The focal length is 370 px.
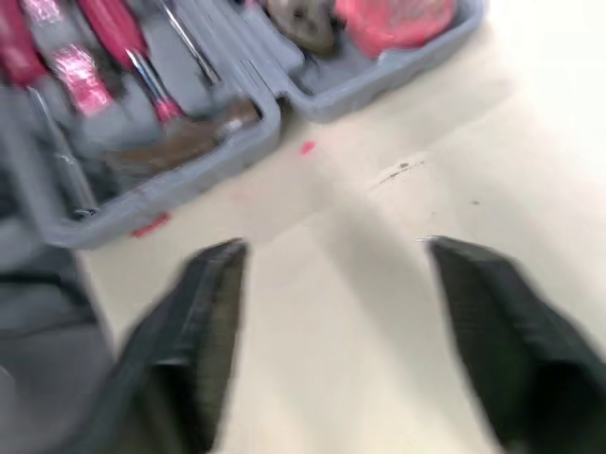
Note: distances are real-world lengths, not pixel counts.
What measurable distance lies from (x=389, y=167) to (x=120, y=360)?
6.35 inches

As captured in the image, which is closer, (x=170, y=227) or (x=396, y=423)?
(x=396, y=423)

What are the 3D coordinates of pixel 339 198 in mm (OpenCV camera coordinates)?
(18, -16, 189)

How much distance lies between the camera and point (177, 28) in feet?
0.72

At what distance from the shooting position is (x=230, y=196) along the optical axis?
193 mm

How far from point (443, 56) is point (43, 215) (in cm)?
22.5

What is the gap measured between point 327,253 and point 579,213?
0.12 m

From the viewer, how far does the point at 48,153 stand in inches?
7.68

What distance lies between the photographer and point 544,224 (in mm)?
177

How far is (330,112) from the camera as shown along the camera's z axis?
0.639 ft

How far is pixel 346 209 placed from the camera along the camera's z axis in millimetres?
187

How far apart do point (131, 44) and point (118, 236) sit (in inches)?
4.57

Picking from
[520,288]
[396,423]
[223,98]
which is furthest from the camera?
[223,98]

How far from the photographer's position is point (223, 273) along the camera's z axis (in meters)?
0.07

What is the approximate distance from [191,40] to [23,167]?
0.12 meters

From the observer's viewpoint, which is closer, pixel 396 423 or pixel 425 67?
pixel 396 423

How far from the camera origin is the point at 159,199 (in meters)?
0.18

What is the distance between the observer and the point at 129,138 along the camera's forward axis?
0.644ft

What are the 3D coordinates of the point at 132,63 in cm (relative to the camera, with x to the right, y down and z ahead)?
(-9.8, -9.4, 20.9)

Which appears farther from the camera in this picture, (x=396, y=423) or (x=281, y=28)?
(x=281, y=28)

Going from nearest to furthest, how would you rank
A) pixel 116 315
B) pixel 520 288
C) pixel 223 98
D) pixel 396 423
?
pixel 520 288
pixel 396 423
pixel 116 315
pixel 223 98

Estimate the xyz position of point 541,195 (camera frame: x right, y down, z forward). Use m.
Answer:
(0.118, -0.017, 0.182)

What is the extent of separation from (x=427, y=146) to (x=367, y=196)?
4.4 cm
